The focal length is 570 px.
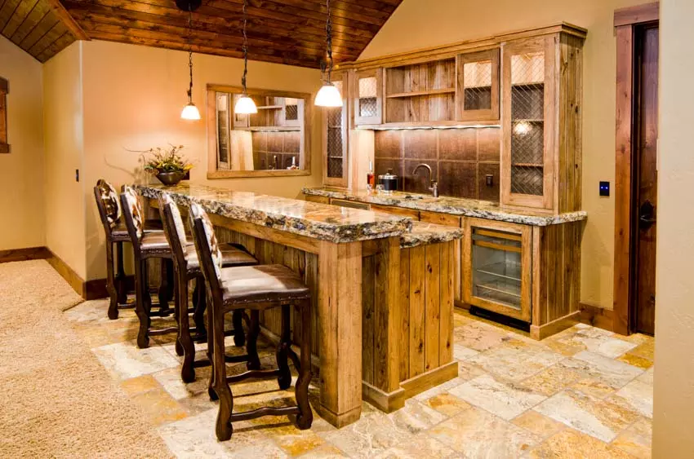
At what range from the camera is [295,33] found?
5.80 meters

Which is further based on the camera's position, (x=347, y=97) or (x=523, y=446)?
(x=347, y=97)

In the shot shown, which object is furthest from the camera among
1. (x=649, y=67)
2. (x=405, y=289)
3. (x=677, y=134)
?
(x=649, y=67)

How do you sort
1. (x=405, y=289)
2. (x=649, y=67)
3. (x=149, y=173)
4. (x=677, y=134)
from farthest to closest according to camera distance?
(x=149, y=173) → (x=649, y=67) → (x=405, y=289) → (x=677, y=134)

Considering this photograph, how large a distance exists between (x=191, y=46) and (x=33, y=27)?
5.14 feet

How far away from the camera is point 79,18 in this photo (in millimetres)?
4711

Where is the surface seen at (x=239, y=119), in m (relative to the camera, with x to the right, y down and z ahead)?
(-1.45, -1.49, 7.65)

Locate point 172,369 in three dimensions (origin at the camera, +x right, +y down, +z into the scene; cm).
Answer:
(-111, 89, 360)

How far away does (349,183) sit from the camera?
630 cm

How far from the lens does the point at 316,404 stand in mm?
3064

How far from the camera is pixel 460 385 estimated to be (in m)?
3.38

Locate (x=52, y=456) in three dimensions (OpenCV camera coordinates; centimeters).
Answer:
(-134, 104, 258)

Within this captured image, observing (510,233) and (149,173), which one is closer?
(510,233)

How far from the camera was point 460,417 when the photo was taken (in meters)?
2.98

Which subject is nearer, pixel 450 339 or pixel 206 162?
pixel 450 339

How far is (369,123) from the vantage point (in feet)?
19.5

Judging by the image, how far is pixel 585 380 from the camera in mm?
3469

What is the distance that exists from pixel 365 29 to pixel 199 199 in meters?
3.18

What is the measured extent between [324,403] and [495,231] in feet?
7.43

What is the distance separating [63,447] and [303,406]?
1.14 meters

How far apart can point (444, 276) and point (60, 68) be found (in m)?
4.67

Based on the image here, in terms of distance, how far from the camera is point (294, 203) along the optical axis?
3.52 m

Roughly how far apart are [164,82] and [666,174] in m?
4.70
